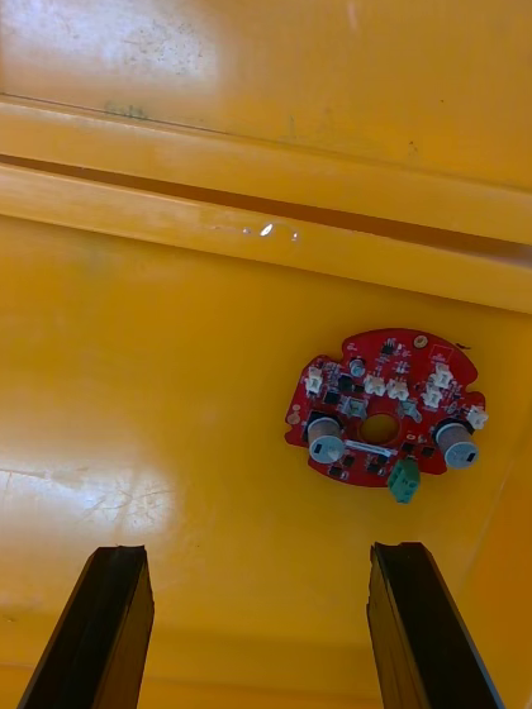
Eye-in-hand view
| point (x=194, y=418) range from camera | 9.7 in |
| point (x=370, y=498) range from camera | 10.6 in |
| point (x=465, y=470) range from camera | 10.4 in |
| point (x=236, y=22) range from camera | 7.4 in |
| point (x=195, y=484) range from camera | 10.3 in |
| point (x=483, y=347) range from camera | 9.5 in |
